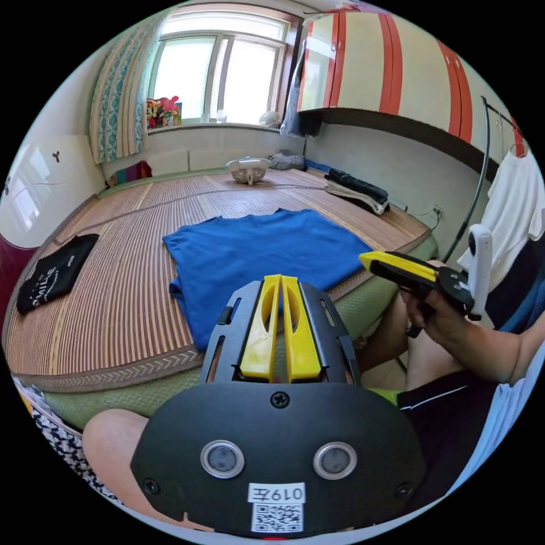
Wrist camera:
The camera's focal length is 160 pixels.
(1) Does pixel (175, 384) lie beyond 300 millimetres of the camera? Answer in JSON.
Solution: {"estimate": false}
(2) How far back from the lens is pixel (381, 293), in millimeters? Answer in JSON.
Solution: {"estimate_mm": 443}
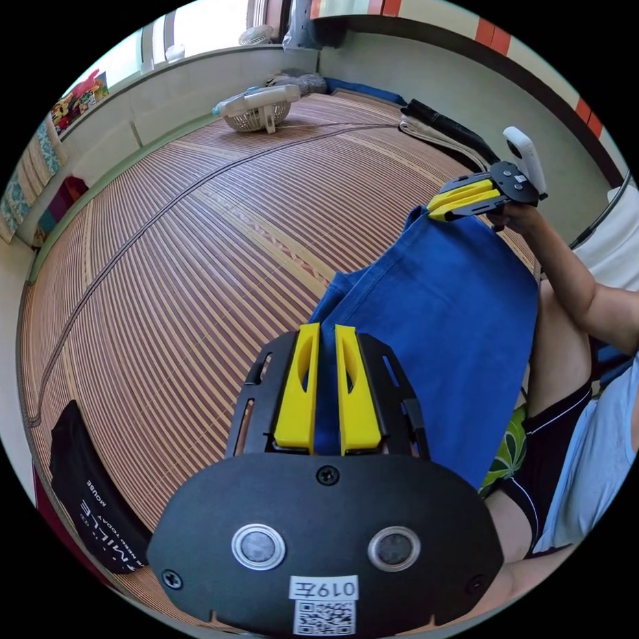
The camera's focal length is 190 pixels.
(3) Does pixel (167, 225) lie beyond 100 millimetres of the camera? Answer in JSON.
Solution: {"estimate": true}
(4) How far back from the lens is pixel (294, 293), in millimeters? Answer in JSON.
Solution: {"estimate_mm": 277}
